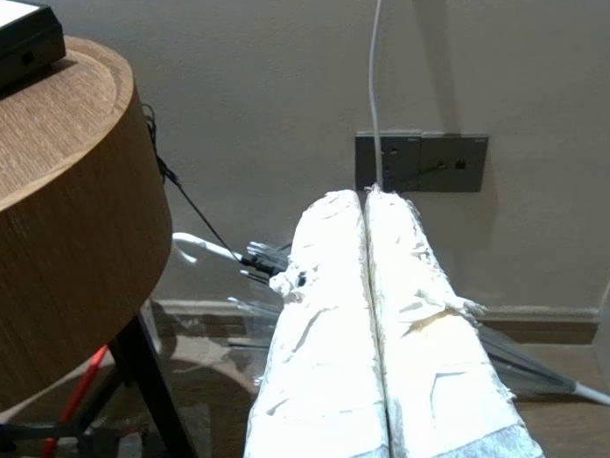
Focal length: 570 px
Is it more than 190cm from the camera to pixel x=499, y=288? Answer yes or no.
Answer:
no
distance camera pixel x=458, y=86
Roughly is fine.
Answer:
71cm
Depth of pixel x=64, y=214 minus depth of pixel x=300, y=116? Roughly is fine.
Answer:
-37cm
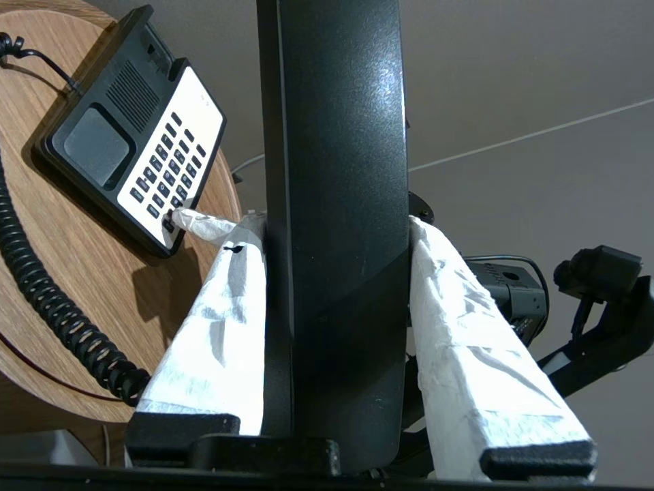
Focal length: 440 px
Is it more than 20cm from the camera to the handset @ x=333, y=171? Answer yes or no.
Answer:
no
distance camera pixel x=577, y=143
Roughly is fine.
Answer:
96cm
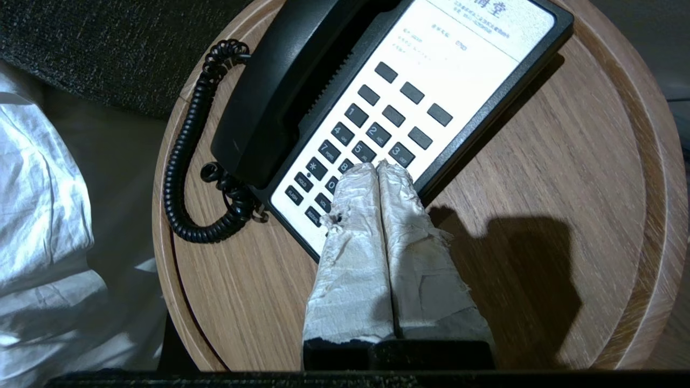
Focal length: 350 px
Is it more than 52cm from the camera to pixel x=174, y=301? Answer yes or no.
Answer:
no
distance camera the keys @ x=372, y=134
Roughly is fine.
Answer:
22cm
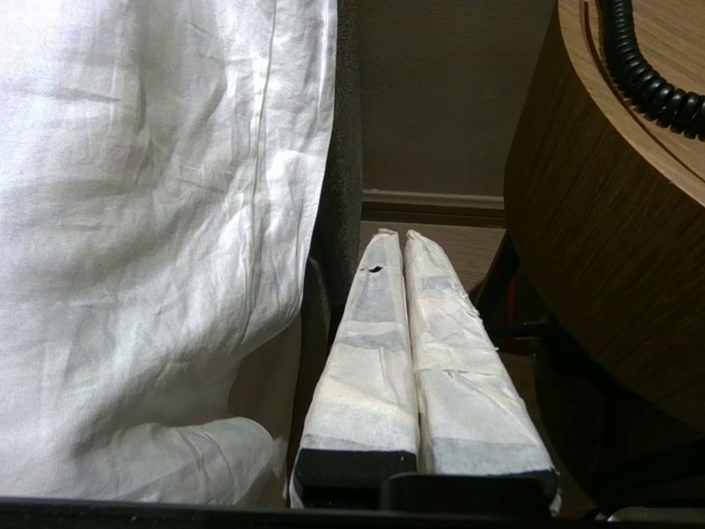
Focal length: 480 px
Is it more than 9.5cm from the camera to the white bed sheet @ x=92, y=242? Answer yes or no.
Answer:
yes
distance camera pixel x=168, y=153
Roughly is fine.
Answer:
20cm
